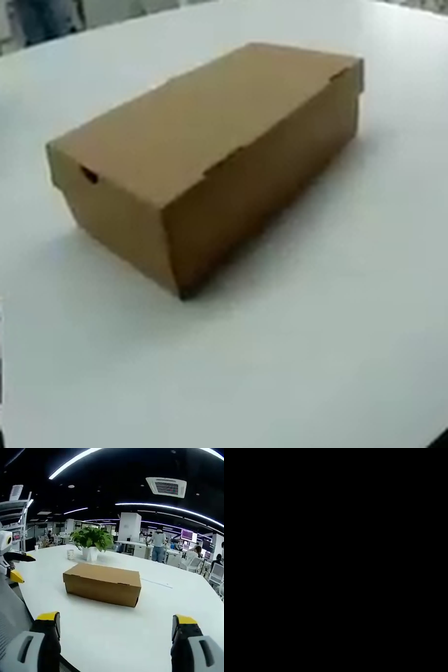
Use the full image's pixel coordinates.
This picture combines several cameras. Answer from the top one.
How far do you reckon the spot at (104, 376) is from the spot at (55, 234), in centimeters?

Around 17 centimeters, point to point.

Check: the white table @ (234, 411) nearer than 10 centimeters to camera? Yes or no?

No

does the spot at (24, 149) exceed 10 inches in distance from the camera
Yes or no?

Yes

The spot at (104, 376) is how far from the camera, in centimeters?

26 centimeters, roughly.

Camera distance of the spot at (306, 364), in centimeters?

Depth: 26 centimeters.

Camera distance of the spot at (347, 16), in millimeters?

About 865 millimeters.

